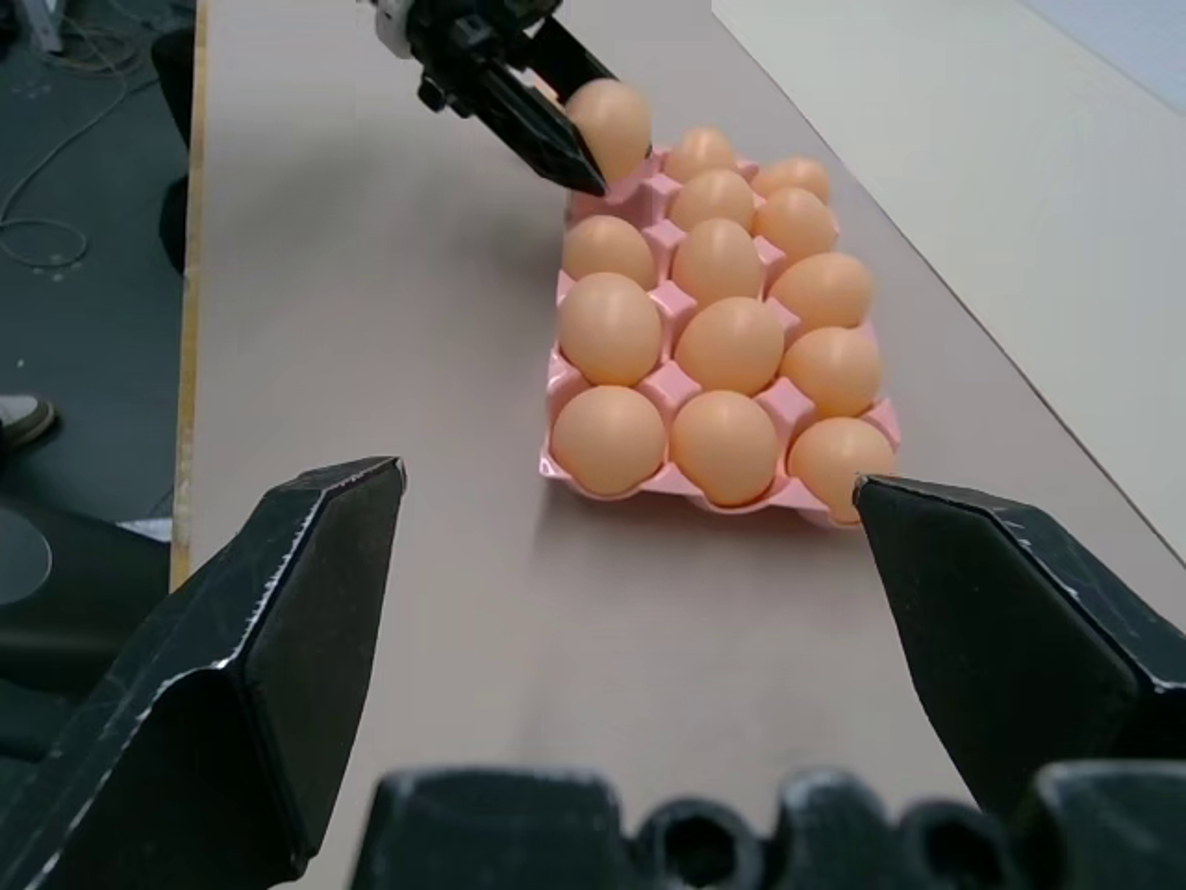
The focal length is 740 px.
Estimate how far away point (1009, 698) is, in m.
0.072
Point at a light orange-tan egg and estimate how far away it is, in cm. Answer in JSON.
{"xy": [842, 449], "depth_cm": 25.9}
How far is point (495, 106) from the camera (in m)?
0.316
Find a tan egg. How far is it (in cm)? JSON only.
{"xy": [723, 434], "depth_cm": 25.3}
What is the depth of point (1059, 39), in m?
0.707
